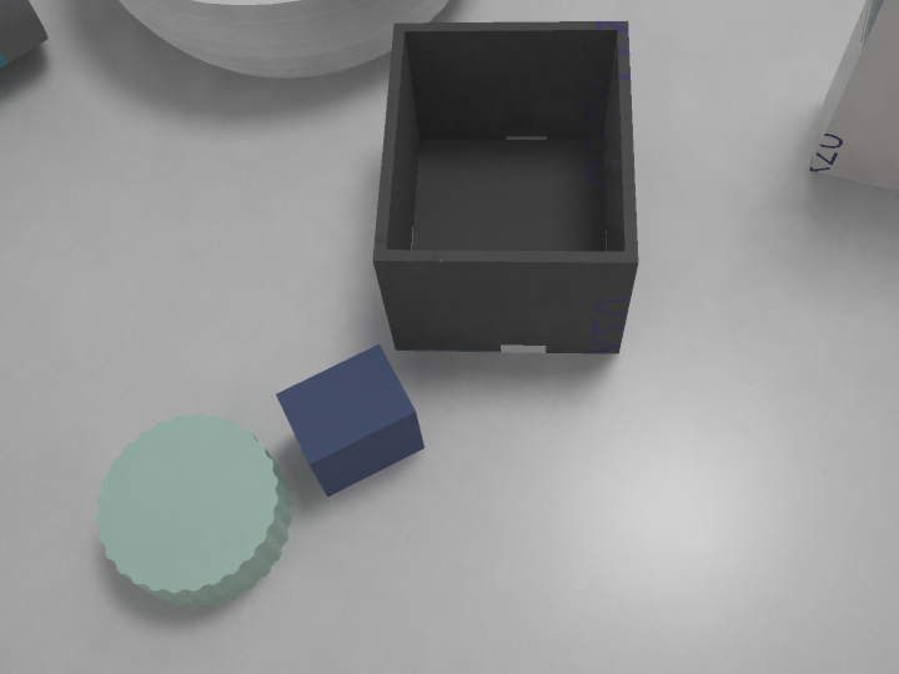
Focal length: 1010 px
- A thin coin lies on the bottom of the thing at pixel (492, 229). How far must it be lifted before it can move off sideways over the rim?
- Roughly 0.046 m
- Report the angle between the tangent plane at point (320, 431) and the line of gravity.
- Roughly 90°
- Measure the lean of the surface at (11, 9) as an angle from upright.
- Roughly 5°
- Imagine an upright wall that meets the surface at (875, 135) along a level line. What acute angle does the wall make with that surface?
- Roughly 0°
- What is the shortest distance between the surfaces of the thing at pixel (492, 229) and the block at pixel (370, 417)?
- Roughly 0.010 m
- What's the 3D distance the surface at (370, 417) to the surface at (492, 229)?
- Roughly 0.076 m
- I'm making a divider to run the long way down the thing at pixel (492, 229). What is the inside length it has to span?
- Roughly 0.066 m
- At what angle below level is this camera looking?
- Roughly 64°
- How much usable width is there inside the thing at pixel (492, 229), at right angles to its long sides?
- Roughly 0.055 m
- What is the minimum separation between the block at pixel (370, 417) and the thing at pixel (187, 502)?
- Roughly 0.008 m
